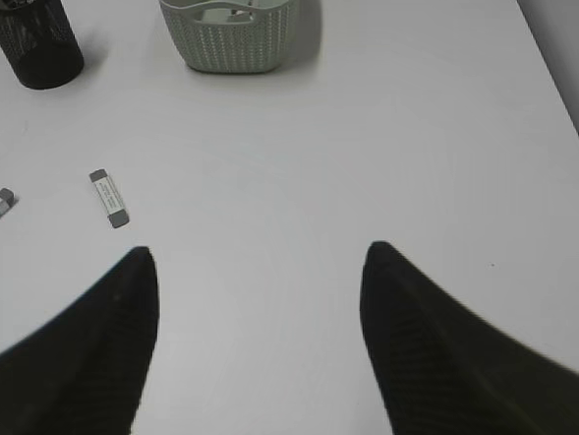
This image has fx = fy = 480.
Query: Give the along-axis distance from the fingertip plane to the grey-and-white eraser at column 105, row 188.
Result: Approx. 30.6 centimetres.
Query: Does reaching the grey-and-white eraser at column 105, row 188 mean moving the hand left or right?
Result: Left.
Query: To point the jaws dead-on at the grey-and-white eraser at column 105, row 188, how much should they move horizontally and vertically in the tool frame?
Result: Left: 13.8 centimetres; down: 11.7 centimetres.
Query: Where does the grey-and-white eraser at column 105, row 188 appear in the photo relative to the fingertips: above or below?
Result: Above.
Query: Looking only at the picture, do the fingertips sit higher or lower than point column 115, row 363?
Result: Higher.
